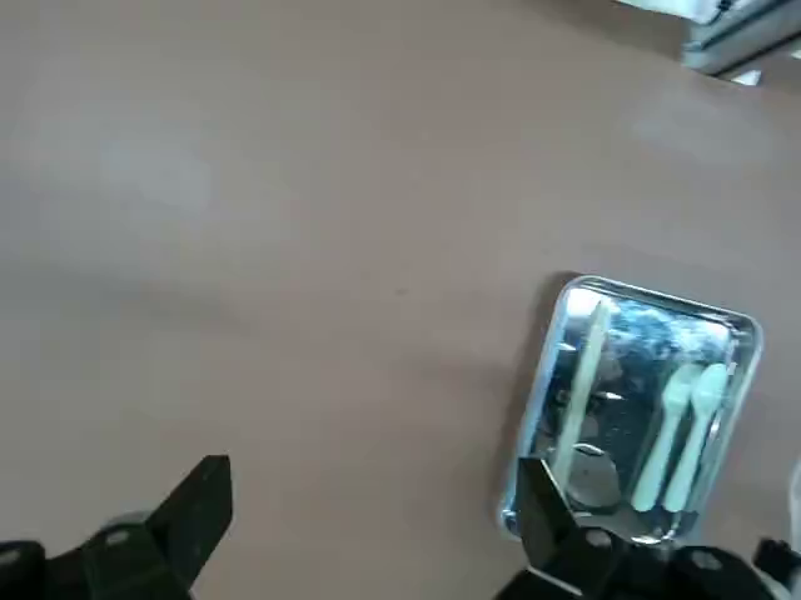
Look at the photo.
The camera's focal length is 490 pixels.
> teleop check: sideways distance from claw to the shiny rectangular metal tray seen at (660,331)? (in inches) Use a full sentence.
Laterally, the shiny rectangular metal tray seen at (660,331) lies away from the gripper tips by 10.0 inches to the right.
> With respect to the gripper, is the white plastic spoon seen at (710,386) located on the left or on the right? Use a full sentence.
With respect to the fingers, the white plastic spoon seen at (710,386) is located on the right.
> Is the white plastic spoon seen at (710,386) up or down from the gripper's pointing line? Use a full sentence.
In the end effector's frame, pointing straight at the white plastic spoon seen at (710,386) requires the gripper to move down.
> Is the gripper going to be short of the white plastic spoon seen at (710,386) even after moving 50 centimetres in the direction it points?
No.
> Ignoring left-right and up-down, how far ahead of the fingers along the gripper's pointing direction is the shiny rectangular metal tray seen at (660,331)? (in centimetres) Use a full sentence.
Looking down the gripper's axis, the fingertips are behind the shiny rectangular metal tray seen at (660,331) by 31.8 centimetres.
